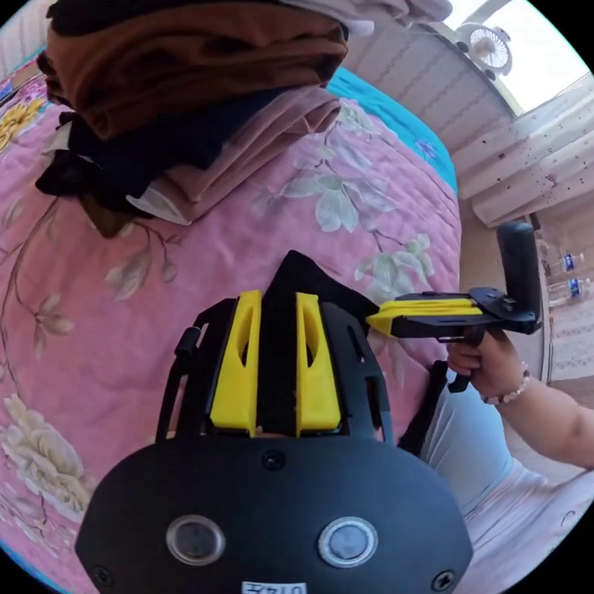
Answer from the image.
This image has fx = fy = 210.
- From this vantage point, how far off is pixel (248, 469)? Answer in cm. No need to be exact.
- 4 centimeters
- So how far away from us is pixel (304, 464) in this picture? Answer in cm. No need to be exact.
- 5 centimeters
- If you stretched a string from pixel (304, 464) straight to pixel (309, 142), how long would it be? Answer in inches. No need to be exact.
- 13 inches
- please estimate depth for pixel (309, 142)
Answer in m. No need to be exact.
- 0.24 meters
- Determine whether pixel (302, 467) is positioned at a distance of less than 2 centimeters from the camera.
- Nope
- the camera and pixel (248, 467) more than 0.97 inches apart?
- Yep
